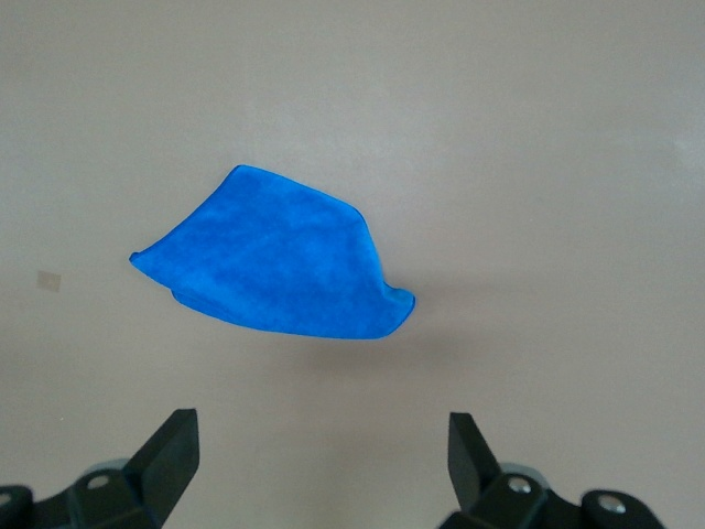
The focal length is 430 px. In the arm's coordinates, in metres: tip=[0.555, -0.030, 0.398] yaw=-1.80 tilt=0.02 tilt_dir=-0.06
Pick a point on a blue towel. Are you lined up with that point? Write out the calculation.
Blue towel: pixel (272, 254)
Where the gripper would land: (345, 281)
Error right in the image: about -0.094 m
Error up in the image: about 0.038 m
Image right, in the arm's axes = (cos(yaw), sin(yaw)) = (cos(-1.80), sin(-1.80)) = (-0.227, -0.974)
Image up, in the arm's axes = (-sin(yaw), cos(yaw)) = (0.974, -0.227)
Move = error right * image right + error up * image up = -0.094 * (-0.227, -0.974) + 0.038 * (0.974, -0.227) = (0.058, 0.083) m
New position = tip + move = (0.555, -0.030) + (0.058, 0.083) = (0.613, 0.053) m
Length of the move = sqrt(0.058^2 + 0.083^2) = 0.101 m
Lined up (within 0.02 m)? 0.101 >= 0.02, so no
